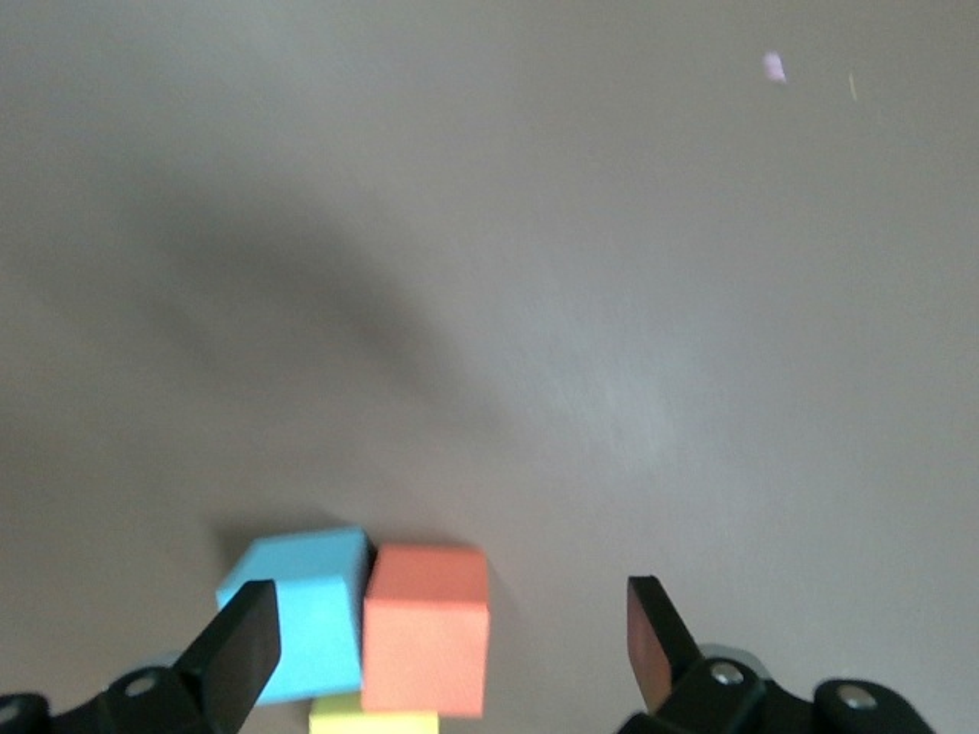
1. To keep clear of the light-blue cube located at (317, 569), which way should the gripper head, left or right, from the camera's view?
Right.
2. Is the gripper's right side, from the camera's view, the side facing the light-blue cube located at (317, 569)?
No.
